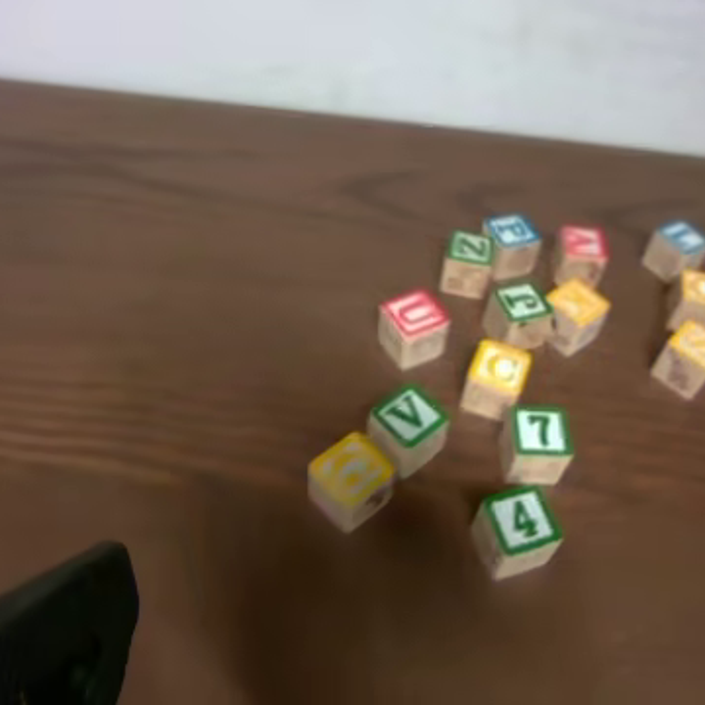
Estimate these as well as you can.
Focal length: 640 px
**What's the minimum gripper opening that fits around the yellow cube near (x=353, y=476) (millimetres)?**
41

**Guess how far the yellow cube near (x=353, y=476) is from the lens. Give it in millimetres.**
299

